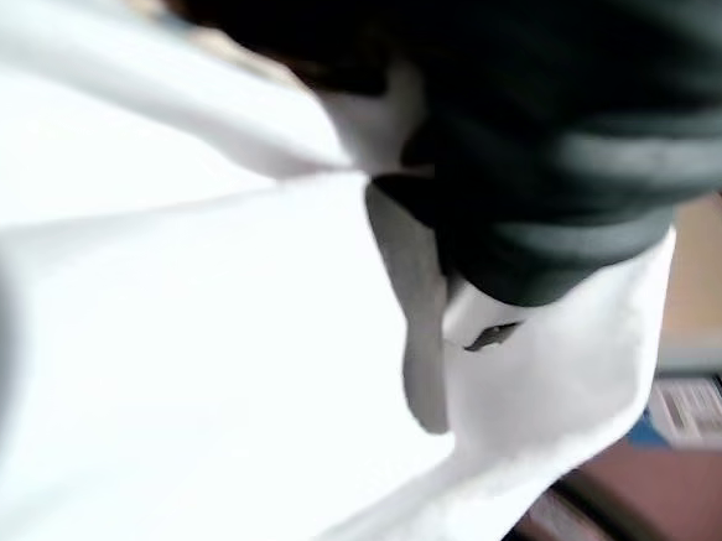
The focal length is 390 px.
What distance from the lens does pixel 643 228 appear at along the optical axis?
75 mm

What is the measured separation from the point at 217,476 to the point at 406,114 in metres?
0.08

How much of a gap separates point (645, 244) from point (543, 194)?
26mm

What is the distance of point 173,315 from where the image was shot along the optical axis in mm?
75

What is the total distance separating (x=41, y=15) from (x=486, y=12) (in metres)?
0.08

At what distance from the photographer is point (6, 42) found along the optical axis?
7.8cm

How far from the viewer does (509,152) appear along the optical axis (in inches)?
2.79

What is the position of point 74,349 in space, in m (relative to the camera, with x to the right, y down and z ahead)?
(-0.049, 0.014, 0.066)

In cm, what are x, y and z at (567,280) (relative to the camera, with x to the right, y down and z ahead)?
(4.3, 0.2, 8.1)

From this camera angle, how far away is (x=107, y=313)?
0.07m

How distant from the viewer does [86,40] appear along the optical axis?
7.6cm

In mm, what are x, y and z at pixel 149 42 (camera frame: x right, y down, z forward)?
(-40, -43, 78)

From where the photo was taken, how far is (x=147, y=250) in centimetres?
7.6

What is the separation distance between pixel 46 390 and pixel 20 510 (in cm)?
2.0

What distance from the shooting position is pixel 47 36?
7.5 centimetres

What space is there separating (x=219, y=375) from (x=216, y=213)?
3.4cm

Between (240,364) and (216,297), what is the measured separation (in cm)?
1.5

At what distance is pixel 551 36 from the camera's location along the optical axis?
2.22 inches
